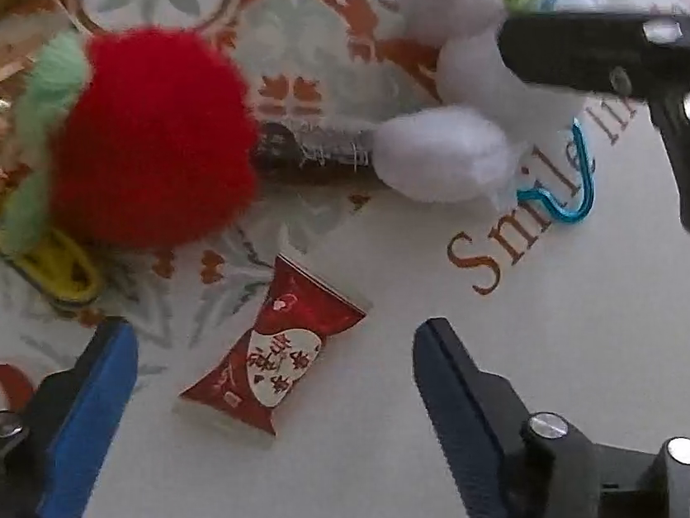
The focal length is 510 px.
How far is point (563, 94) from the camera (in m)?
0.145
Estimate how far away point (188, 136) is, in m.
0.143
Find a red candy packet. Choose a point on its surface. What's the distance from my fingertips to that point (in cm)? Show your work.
Where the fingertips would meet: pixel (272, 328), depth ≈ 13.1 cm
Red candy packet: pixel (300, 314), depth ≈ 15.4 cm
Ahead = object depth - fingertip depth = 15.4 - 13.1 = 2.3 cm
Right of the fingertips ≈ 0.9 cm
Down from the fingertips ≈ 0.2 cm
Straight-line distance = √(ahead² + right² + down²) = √(2.3² + 0.9² + 0.2²) = 2.5 cm
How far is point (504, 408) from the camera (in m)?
0.079
